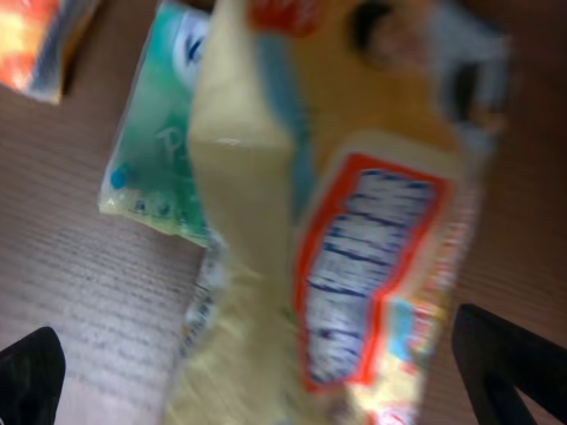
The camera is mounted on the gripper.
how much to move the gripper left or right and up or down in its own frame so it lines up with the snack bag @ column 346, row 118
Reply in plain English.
To center the snack bag @ column 346, row 118 on the tool axis, the gripper moves 3.1 centimetres to the right and 4.8 centimetres up.
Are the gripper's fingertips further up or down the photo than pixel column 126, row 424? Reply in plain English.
The gripper's fingertips are further up in the photo.
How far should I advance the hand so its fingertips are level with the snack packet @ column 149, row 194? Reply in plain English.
Estimated 4.5 centimetres.
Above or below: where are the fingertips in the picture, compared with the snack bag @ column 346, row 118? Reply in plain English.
In the picture, the fingertips are below the snack bag @ column 346, row 118.
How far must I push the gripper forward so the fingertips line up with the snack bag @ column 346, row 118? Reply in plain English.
Roughly 4.6 centimetres ahead of the tips.
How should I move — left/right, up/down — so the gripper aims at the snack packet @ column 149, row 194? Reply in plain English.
About 3.1 centimetres to the left and 2.4 centimetres up.
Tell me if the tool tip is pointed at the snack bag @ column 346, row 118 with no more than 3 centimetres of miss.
no
